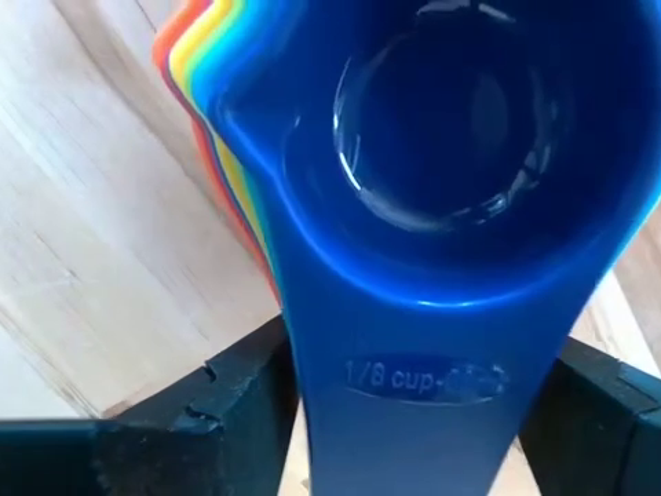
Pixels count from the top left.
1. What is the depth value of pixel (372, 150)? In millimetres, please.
Approx. 100 mm.
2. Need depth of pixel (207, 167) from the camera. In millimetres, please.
Approx. 128 mm.
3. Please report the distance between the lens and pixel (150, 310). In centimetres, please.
Approx. 15.1 cm.
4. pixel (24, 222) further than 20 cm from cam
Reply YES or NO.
NO.
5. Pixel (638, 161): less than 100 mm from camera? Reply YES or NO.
YES.
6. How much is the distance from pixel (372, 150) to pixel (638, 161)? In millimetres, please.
Approx. 53 mm.
